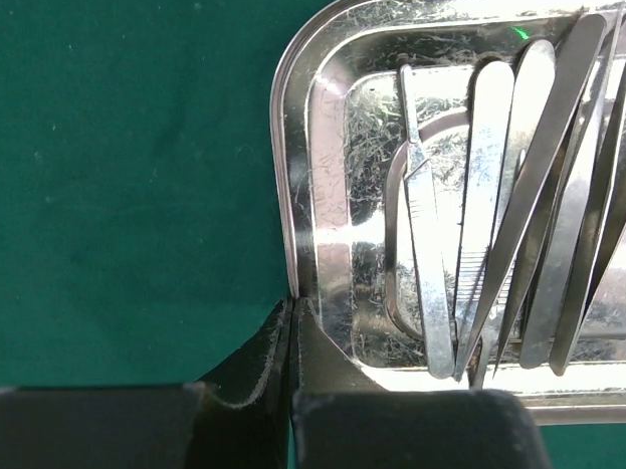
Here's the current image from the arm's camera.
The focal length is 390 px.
Operator: Report the depth value at the drape at 121,176.
Robot: 13.5 centimeters
Operator: Is pixel 420,16 further back in the scene than the tweezers at 492,195?
Robot: No
Operator: Work out how far the steel tray at 330,195 is from the camera's viewpoint.
Robot: 13.5 centimeters
